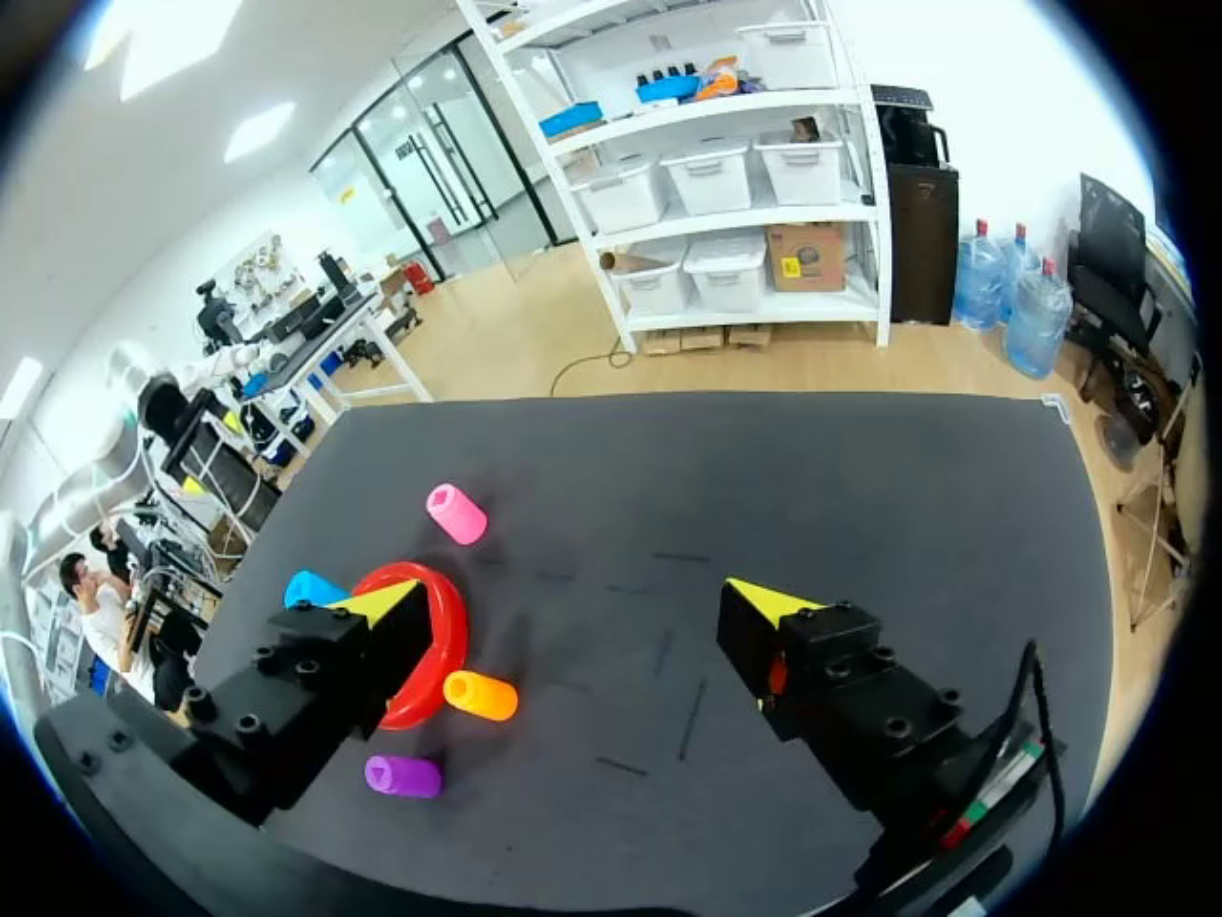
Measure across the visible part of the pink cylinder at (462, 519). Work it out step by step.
Real size ~ 6.4 cm
Edges: (433, 490), (479, 536)
Size in the image = sqrt((479 - 433)**2 + (536 - 490)**2) = 65 px
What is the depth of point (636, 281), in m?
1.470
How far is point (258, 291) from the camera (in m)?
3.009
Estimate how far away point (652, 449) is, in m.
0.381
